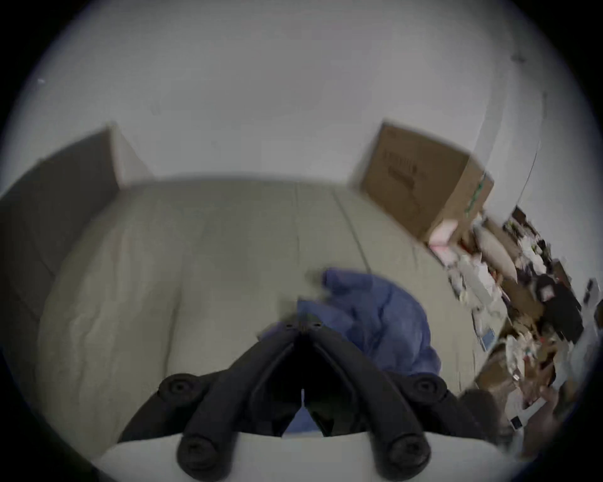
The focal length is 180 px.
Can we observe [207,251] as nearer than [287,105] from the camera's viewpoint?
Yes

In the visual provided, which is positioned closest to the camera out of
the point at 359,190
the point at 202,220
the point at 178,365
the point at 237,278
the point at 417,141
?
the point at 178,365

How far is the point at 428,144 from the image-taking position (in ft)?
2.05

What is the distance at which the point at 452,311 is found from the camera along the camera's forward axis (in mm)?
441

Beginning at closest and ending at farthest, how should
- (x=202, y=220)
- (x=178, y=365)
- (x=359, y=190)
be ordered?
(x=178, y=365) → (x=202, y=220) → (x=359, y=190)

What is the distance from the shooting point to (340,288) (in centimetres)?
41.8

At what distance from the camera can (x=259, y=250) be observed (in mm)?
482

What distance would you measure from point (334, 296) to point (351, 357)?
36.2cm

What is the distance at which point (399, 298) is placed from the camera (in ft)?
1.30

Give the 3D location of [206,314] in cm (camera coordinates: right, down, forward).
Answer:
(-19.3, 14.6, 30.9)

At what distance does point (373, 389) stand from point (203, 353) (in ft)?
1.06

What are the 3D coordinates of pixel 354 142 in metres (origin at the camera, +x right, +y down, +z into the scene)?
(0.311, -0.590, 0.930)

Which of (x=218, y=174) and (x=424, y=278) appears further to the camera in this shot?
(x=218, y=174)

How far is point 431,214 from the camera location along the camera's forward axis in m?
0.67

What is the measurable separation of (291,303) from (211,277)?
0.646ft

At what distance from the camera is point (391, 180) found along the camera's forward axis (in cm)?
88.5

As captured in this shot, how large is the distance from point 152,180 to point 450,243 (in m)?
1.73

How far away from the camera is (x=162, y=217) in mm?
502

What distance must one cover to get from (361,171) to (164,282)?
1174 mm

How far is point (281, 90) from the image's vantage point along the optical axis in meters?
0.64

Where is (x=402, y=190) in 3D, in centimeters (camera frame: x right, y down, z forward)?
(53.0, -27.2, 81.9)

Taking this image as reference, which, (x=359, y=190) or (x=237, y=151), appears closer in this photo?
(x=237, y=151)

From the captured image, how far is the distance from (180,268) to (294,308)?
0.970ft
